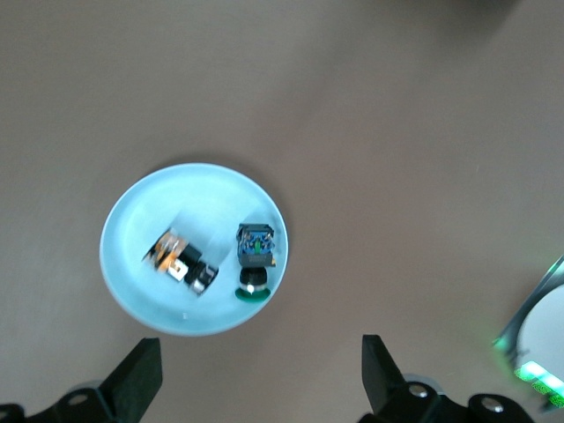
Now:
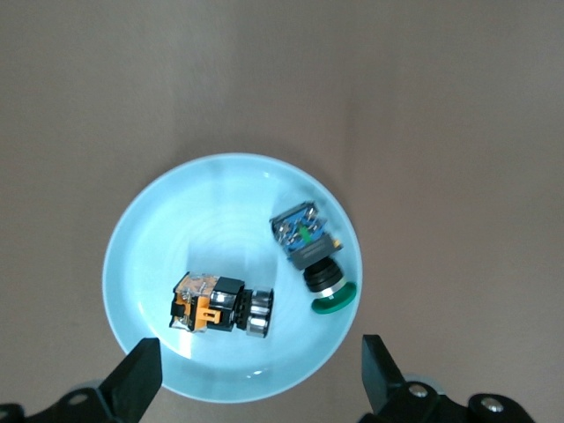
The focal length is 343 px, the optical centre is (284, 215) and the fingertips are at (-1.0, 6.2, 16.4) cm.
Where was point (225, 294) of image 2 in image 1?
[188, 258]
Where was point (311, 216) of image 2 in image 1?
[267, 237]
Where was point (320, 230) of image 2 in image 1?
[268, 249]
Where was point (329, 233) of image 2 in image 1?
[272, 254]
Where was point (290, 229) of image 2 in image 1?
[250, 239]
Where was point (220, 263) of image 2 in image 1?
[193, 233]
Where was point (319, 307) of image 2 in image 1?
[239, 293]
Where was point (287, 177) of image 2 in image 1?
[265, 204]
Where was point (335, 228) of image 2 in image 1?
[277, 251]
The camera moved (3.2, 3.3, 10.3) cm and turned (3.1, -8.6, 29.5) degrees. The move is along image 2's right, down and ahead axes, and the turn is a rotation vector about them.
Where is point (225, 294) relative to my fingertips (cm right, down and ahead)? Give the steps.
Match in image 1: (188, 258)
Lens distortion: small
Without the rotation = (188, 258) rotated by (-3.1, 8.6, -29.5) degrees = (276, 303)
Parallax in x = 276 − 225 = 51 px
Pixels from centre = 276 − 284 = -8 px
Depth = (focal length × move right − pixels from centre × move ahead) ÷ parallax = (343 × 3.2 − (-8) × 10.3) ÷ 51 = (1097.6 − (-82.4)) ÷ 51 = 1180 ÷ 51 = 23.1 cm
Right of the camera = (x − centre x) × depth ÷ focal length = (225 − 284) × 23.1 ÷ 343 = -4.0 cm
Down from the camera = (y − centre y) × depth ÷ focal length = (294 − 215) × 23.1 ÷ 343 = 5.3 cm
From the fingertips = (right, down, depth) − fingertips = (-4.0, 5.3, 23.1) − (-1.0, 6.2, 16.4) = (-3.0, -0.9, 6.7) cm
Between the fingers? no
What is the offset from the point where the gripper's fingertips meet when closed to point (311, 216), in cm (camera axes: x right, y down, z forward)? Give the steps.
Match in image 1: (267, 237)
Lens distortion: small
Without the rotation = (267, 237) rotated by (-3.1, 8.6, -29.5) degrees = (334, 248)
Parallax in y = 248 − 216 = 32 px
Pixels from centre = 248 − 215 = 33 px
Depth = (focal length × move down − pixels from centre × move ahead) ÷ parallax = (343 × 3.3 − 33 × 10.3) ÷ 32 = (1131.9 − 339.9) ÷ 32 = 792 ÷ 32 = 24.8 cm
Right of the camera = (x − centre x) × depth ÷ focal length = (311 − 284) × 24.8 ÷ 343 = 2.0 cm
Down from the camera = (y − centre y) × depth ÷ focal length = (216 − 215) × 24.8 ÷ 343 = 0.1 cm
From the fingertips = (right, down, depth) − fingertips = (2.0, 0.1, 24.8) − (-1.0, 6.2, 16.4) = (3.0, -6.1, 8.4) cm
Between the fingers? no
